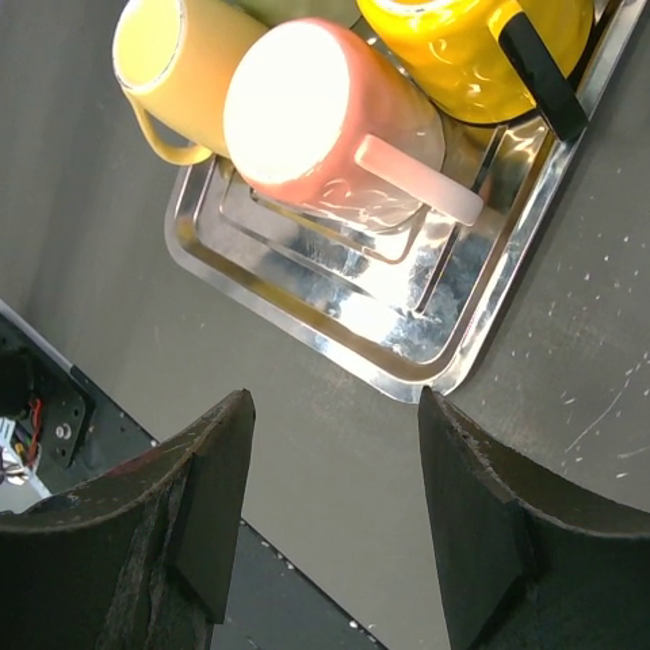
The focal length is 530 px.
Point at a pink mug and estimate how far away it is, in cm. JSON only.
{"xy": [332, 136], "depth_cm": 22.3}
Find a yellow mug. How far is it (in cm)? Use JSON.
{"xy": [179, 50], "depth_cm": 25.6}
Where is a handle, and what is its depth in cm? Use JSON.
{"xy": [381, 159], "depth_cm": 22.7}
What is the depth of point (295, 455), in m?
0.342
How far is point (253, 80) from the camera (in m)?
0.247
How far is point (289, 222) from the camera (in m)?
0.348
